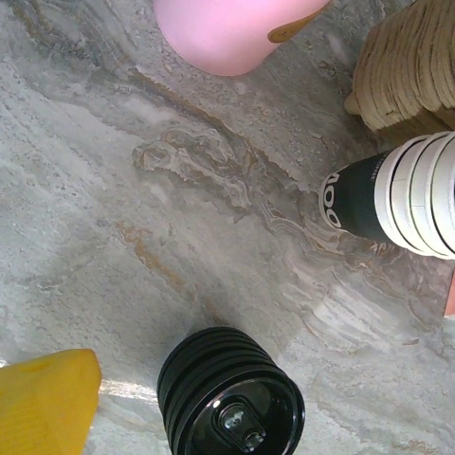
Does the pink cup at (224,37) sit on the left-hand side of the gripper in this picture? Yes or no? yes
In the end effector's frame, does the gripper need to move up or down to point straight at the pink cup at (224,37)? up
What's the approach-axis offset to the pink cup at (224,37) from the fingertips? 8.5 in
